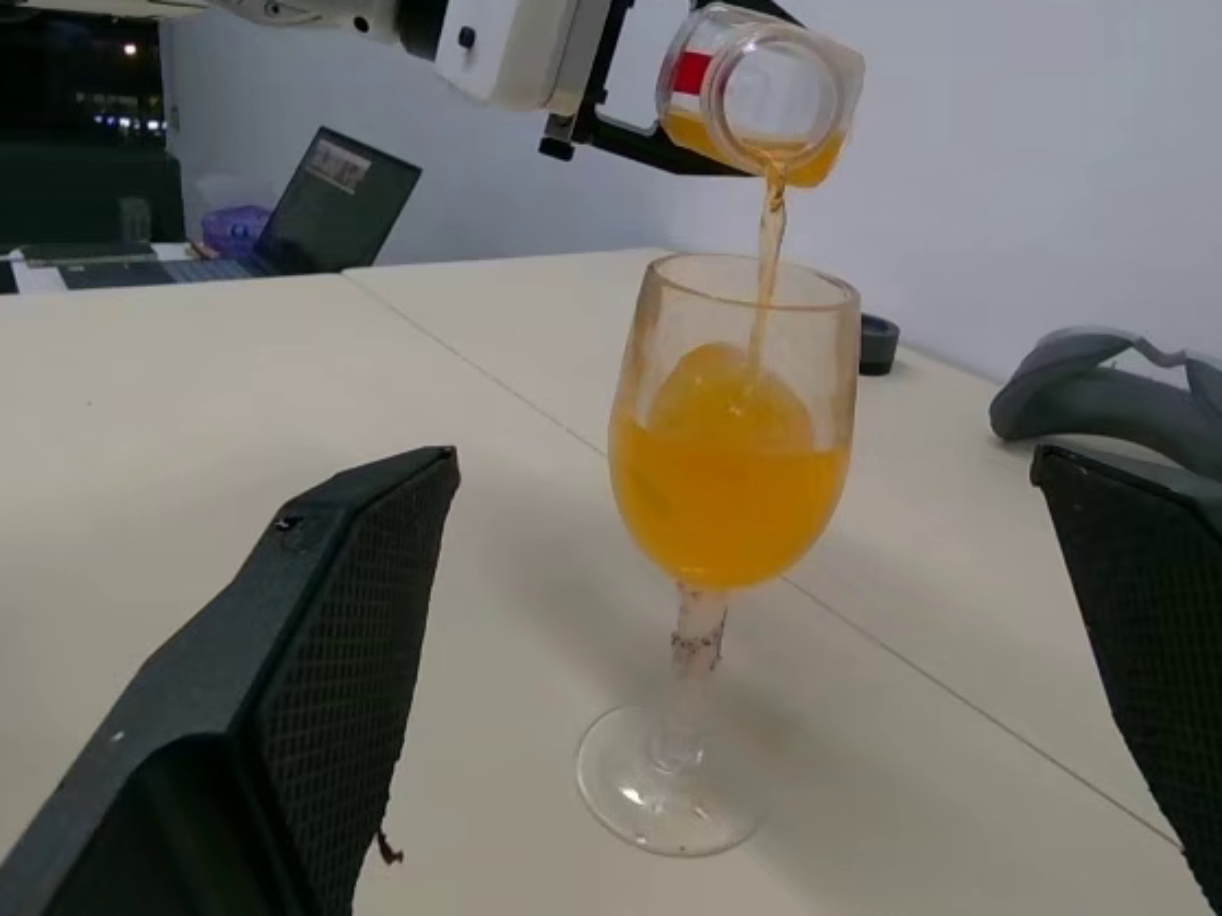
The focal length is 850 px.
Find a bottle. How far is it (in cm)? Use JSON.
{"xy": [755, 90], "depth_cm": 23.3}
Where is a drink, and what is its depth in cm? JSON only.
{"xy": [726, 488], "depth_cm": 21.1}
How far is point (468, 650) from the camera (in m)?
0.33
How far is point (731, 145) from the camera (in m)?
0.24
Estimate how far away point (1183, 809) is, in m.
0.08
